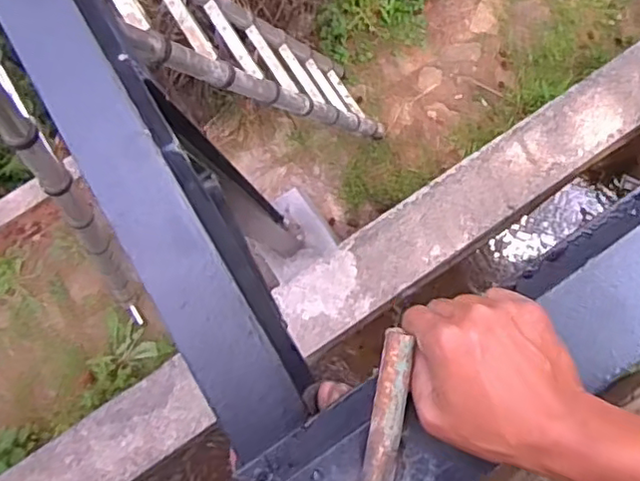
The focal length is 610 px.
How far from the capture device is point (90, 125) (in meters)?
0.61

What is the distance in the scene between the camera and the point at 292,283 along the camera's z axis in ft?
8.25

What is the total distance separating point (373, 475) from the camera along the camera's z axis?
0.41 metres

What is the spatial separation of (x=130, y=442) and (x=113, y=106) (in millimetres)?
2194

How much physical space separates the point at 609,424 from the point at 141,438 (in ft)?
7.96

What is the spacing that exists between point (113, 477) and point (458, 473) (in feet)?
7.87

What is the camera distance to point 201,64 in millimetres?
1405

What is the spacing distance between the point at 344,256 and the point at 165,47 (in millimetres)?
1430

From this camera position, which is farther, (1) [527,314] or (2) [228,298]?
(2) [228,298]

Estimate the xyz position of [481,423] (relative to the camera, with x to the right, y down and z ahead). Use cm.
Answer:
(10.0, 11.0, 38.3)

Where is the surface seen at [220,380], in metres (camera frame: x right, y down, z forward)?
(-0.092, 0.128, 0.596)

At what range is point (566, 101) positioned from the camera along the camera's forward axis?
2560 mm

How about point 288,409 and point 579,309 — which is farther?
point 288,409

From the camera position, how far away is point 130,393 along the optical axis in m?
2.56

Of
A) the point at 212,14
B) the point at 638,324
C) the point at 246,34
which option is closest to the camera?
the point at 638,324

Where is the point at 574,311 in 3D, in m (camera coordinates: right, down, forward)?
(0.181, 0.049, 0.429)

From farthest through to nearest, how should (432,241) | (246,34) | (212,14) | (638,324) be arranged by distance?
(432,241), (246,34), (212,14), (638,324)

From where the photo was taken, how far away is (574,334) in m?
0.43

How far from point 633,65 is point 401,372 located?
8.616 feet

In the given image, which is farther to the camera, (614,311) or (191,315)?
(191,315)

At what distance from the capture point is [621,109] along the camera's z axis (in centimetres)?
248.8

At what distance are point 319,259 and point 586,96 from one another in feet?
4.47

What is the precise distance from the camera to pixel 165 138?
29.55 inches
